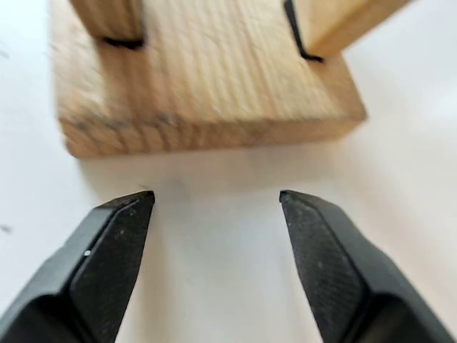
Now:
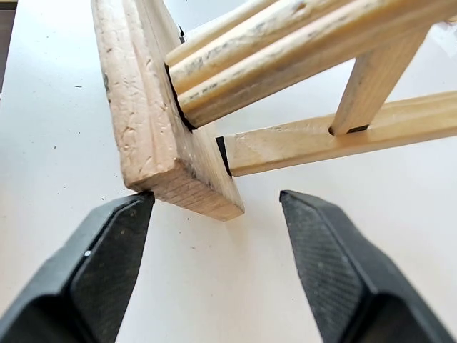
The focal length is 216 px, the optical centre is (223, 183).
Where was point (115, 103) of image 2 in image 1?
moved
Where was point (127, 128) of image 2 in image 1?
moved
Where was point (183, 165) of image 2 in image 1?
moved
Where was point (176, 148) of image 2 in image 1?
moved
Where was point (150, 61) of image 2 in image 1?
moved
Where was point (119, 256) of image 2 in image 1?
on the gripper
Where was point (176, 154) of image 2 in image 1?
moved
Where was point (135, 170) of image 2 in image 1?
moved
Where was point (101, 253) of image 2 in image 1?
on the gripper
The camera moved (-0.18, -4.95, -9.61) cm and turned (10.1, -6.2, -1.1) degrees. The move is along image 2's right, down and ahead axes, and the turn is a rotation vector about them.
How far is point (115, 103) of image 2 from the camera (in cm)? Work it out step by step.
Match in image 1: it moved, so can't triangulate
Estimated depth ~ 8.1 cm
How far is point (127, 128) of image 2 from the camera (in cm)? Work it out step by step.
Match in image 1: it moved, so can't triangulate
Estimated depth ~ 7.8 cm
